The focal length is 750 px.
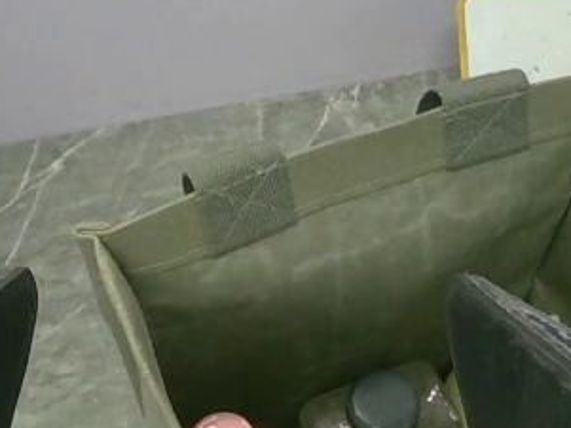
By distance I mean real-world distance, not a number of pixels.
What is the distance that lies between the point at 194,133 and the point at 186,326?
1.403ft

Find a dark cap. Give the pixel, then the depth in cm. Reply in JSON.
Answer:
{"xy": [382, 406], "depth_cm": 35.7}

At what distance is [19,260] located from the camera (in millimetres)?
641

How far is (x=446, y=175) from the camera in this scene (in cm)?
33.2

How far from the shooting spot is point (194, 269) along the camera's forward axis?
301 millimetres

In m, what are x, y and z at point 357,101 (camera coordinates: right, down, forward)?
(0.072, -0.114, 0.754)

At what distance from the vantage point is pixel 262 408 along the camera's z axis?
16.24 inches

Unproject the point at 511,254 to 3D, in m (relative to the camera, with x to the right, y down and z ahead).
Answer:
(0.119, 0.021, 0.398)

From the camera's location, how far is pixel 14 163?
71.7 centimetres

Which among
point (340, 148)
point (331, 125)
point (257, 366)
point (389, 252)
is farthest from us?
point (331, 125)

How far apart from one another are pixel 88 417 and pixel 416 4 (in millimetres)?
473

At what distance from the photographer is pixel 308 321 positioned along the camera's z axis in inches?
14.08

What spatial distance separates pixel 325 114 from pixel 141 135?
185 millimetres

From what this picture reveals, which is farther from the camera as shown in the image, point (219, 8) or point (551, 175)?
point (219, 8)

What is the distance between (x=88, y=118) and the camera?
735 millimetres

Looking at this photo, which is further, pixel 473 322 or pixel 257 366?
pixel 257 366

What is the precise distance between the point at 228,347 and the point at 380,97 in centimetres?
45.8

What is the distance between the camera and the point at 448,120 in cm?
31.7
